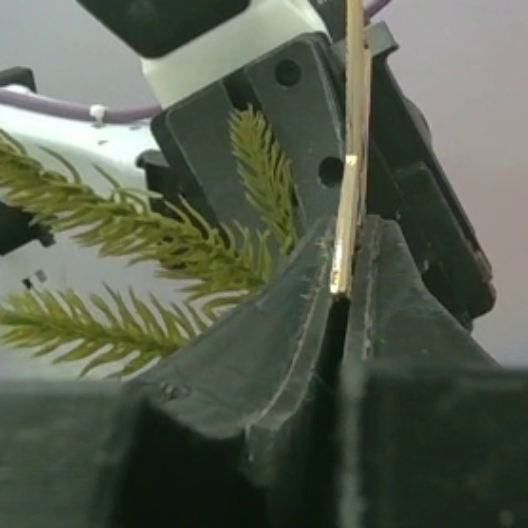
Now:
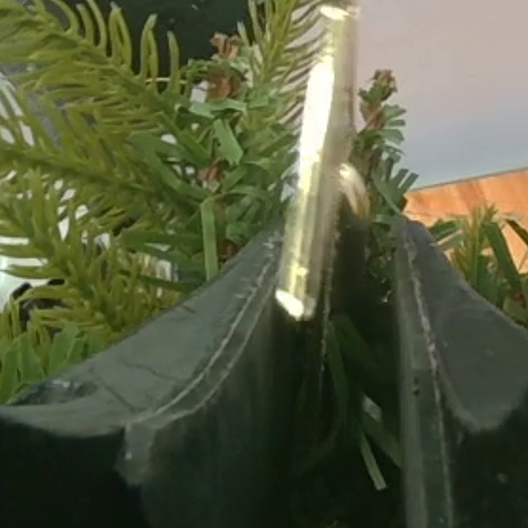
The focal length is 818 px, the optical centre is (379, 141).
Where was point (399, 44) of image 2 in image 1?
hidden
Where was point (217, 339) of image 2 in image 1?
on the gripper
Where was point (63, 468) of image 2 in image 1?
on the gripper
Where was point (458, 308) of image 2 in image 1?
on the gripper
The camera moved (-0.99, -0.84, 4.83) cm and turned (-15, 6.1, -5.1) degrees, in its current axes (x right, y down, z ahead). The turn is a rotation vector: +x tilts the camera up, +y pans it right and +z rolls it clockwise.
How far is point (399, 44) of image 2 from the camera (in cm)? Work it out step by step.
In image 1: hidden, so can't triangulate
Depth by eye ≈ 82.7 cm
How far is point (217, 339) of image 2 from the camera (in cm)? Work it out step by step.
In image 1: it moves with the camera, so can't triangulate
Depth by eye ≈ 9.0 cm
